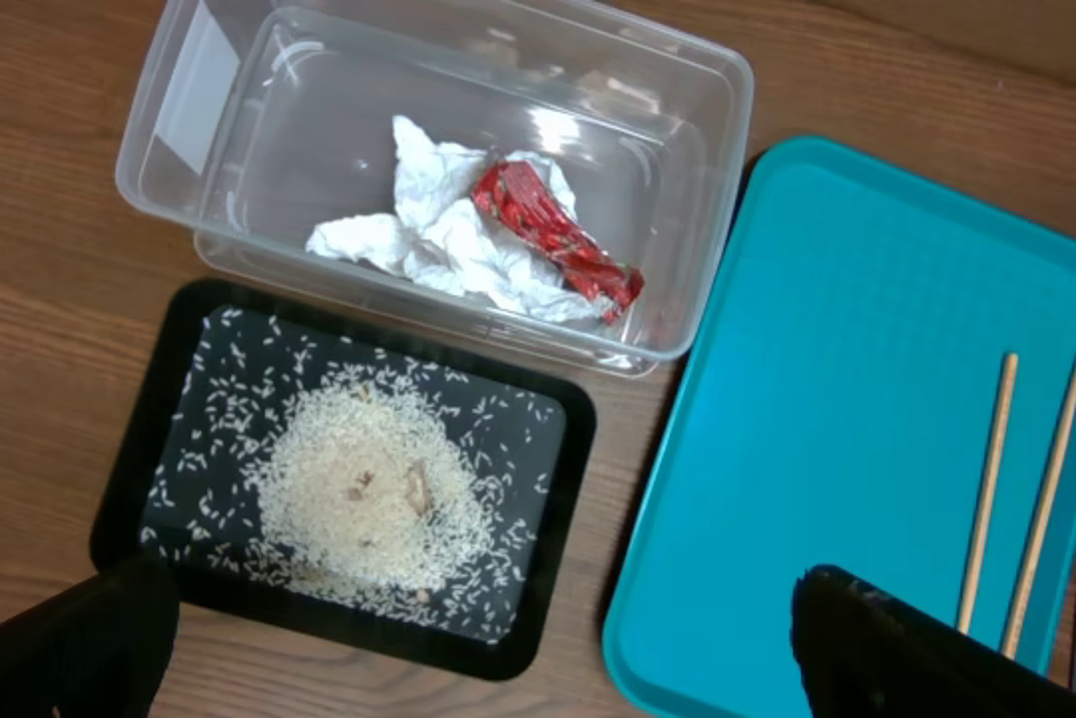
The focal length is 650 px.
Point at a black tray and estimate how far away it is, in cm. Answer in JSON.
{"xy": [457, 651], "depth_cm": 41.7}
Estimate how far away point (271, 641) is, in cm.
41.0
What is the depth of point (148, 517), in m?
0.408
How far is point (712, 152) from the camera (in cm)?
38.5
